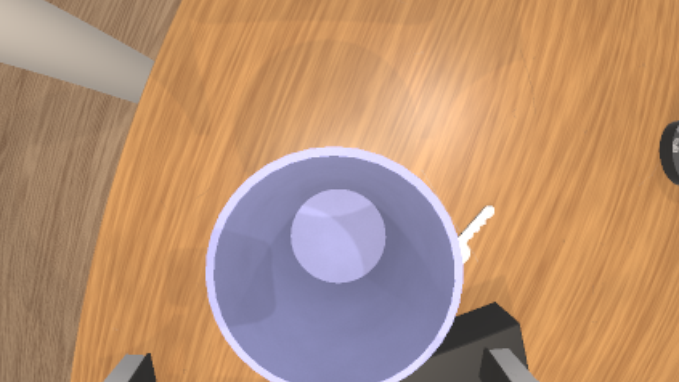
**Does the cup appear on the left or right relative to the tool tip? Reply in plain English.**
Right, judging by the image.

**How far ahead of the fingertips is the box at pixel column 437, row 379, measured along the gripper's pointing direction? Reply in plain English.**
The box: 0.092 m.

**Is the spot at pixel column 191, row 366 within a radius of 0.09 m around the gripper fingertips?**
No

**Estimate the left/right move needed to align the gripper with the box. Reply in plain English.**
0.067 m to the right to line up with the box.

